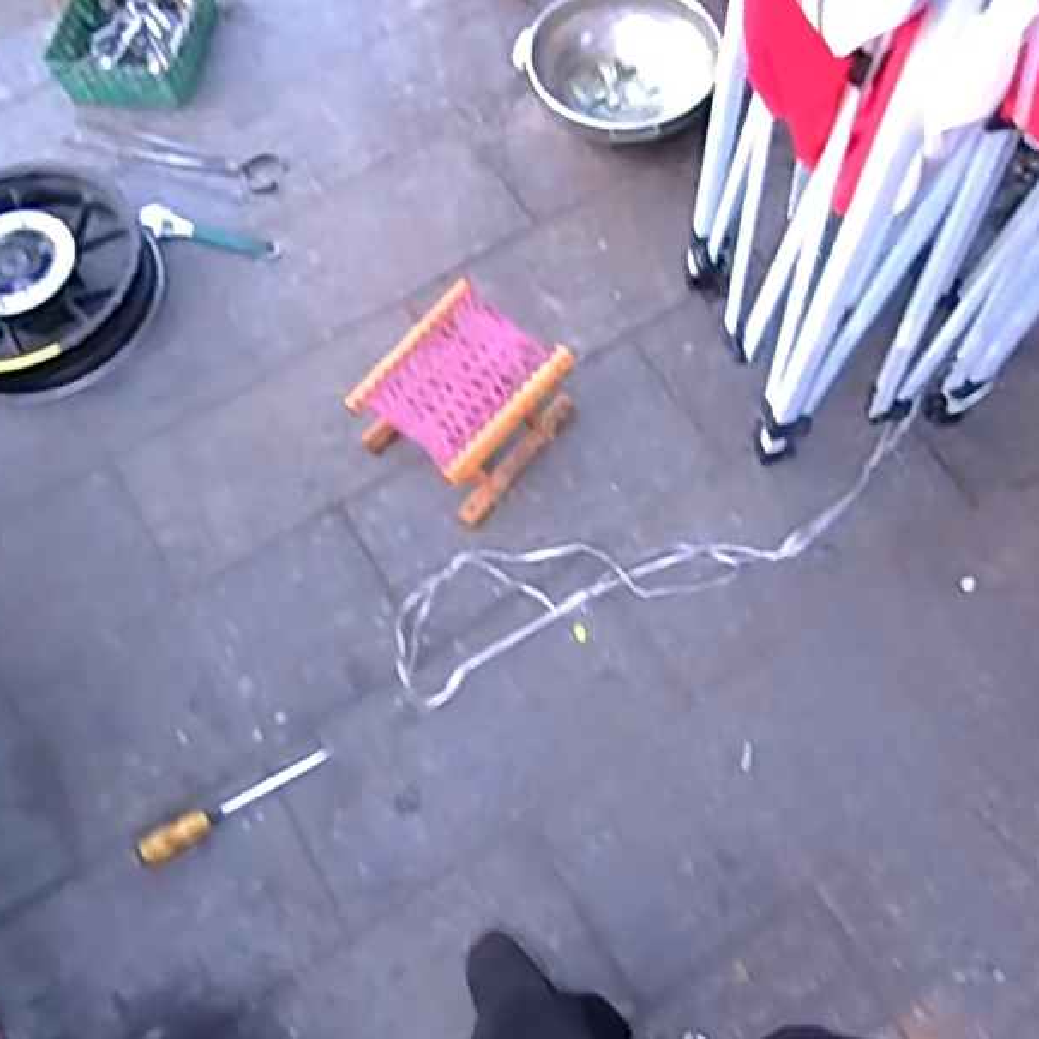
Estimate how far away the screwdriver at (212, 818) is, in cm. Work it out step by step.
Edge pixels: (138, 857), (327, 750)
Physical size across the view: about 33.0 cm
Size in the image = sqrt((327 - 138)^2 + (857 - 750)^2) = 217 px
Focal length: about 1020 px
Depth = focal length * physical size / size in the image = 1020 * 33.0 / 217 = 155.1 cm
